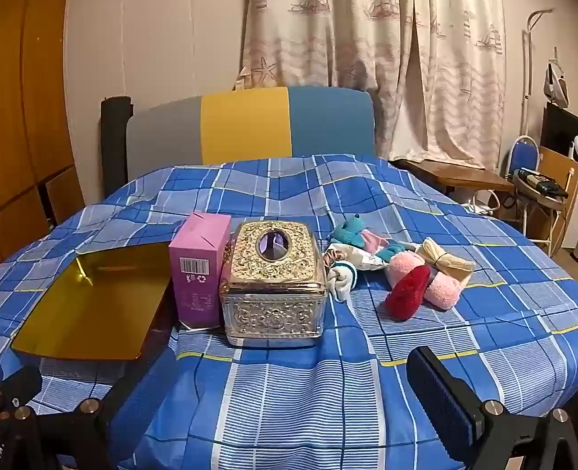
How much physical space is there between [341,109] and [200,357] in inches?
43.95

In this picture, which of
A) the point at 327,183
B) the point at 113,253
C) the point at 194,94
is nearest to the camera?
the point at 113,253

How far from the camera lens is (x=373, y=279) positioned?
0.45m

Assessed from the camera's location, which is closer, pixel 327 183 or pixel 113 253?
pixel 113 253

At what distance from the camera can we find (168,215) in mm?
729

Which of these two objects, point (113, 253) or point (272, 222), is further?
point (113, 253)

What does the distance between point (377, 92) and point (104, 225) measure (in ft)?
4.05

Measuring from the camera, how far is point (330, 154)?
1.07 metres

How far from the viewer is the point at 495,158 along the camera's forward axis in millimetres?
1245

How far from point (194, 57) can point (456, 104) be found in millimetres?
1360

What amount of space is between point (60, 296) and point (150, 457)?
1.227 ft

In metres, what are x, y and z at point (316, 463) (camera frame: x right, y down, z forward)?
(0.026, 0.212, 0.194)

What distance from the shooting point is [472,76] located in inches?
42.11

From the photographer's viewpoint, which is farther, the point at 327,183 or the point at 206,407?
the point at 327,183

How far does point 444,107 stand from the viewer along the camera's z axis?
118.4 centimetres

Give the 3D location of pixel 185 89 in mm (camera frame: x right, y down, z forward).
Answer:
(-518, -746, 1199)

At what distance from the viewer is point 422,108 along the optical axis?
3.851ft

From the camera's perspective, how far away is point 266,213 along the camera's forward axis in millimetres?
764

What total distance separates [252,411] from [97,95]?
1.66 m

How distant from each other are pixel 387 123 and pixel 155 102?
45.66 inches

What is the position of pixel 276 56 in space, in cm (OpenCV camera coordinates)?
(-6.1, -85.2, 111.7)

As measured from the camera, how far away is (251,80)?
119.3 cm

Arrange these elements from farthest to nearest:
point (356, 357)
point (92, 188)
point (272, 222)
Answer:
1. point (92, 188)
2. point (272, 222)
3. point (356, 357)
